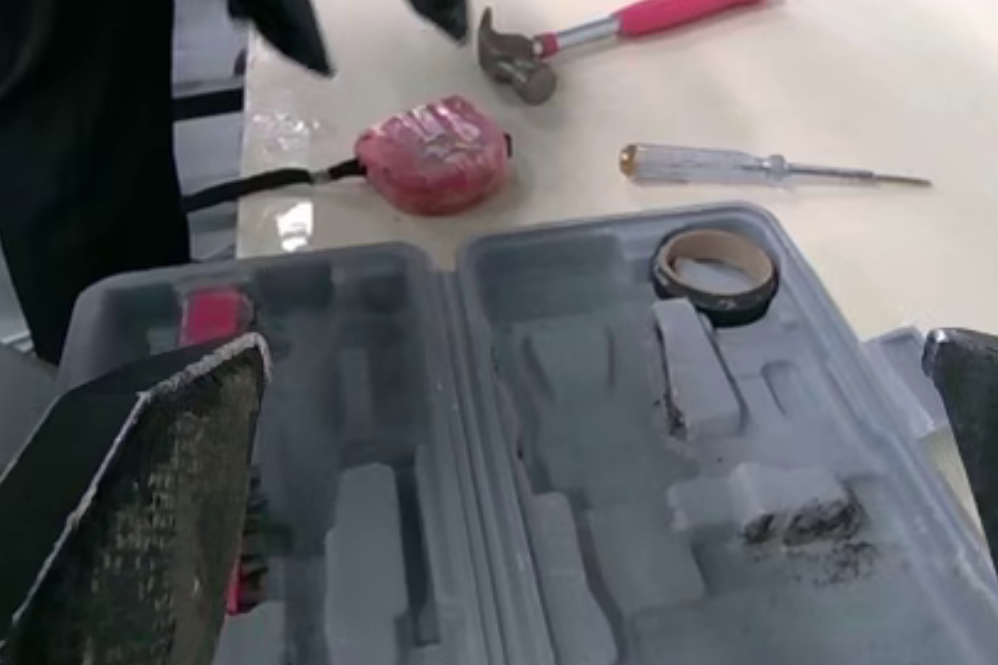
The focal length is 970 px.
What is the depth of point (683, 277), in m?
0.33
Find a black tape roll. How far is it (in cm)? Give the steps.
Pixel: (705, 245)
Endpoints: (660, 243), (770, 303)
Size in pixels = √((770 - 660)² + (303 - 243)²) = 125 px
Physical size ≈ 4.4 cm
Depth = focal length × physical size / size in pixels = 970 × 4.4 / 125 = 34.1 cm
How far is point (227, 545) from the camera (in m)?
0.09
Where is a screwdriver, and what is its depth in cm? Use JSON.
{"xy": [644, 163], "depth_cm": 39.3}
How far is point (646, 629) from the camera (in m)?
0.24
